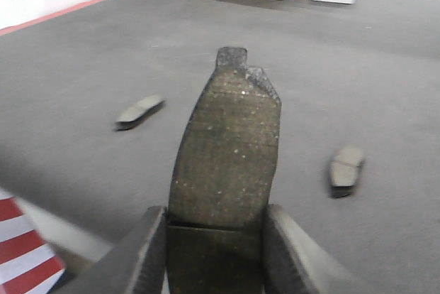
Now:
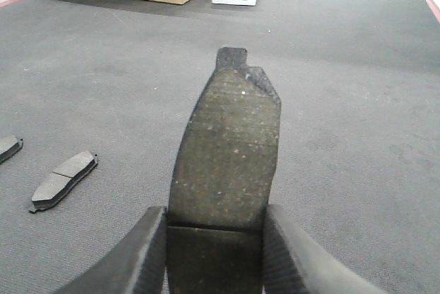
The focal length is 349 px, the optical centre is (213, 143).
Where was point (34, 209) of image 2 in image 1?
hidden
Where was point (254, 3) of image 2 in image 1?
[352, 1]
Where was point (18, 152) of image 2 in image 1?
[161, 107]
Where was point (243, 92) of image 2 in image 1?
moved
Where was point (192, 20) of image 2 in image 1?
[292, 14]
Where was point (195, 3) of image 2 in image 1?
out of view
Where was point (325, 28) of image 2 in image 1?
[426, 29]
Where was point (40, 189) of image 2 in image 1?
hidden
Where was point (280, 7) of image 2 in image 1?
[379, 6]
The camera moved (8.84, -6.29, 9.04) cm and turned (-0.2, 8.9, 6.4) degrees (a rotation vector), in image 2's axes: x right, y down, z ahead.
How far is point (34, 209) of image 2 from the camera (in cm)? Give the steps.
Match in image 1: hidden, so can't triangulate
Estimated depth: about 42.1 cm
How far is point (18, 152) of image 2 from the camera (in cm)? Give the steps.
Match in image 1: (161, 107)
Lens distortion: small
Without the rotation = (161, 107) rotated by (0.2, -8.9, -6.4) degrees = (100, 114)
Disparity in x = 100 - 18 = 82 px
Pixels from centre = 100 - 213 = -113 px
Depth = (focal length * move right - pixels from centre * move ahead) / disparity = (349 * 8.84 - (-113) * 9.04) / 82 = (3085.16 - (-1021.52)) / 82 = 4106.68 / 82 = 50.1 cm
